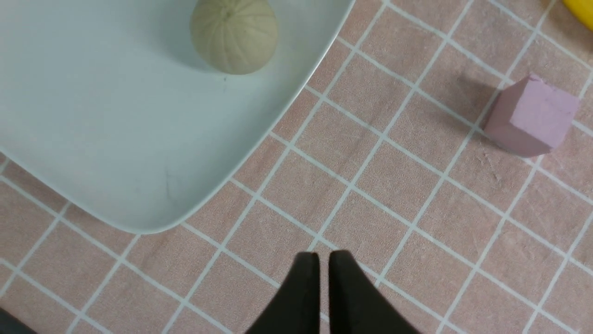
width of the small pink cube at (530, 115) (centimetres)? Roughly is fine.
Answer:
approx. 5 centimetres
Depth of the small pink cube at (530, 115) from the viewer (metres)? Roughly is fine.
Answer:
approx. 0.25 metres
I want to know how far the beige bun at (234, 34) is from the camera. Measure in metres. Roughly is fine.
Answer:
approx. 0.24 metres
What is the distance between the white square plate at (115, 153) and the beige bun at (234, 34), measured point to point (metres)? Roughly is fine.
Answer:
approx. 0.11 metres
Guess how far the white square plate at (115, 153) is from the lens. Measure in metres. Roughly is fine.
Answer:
approx. 0.27 metres
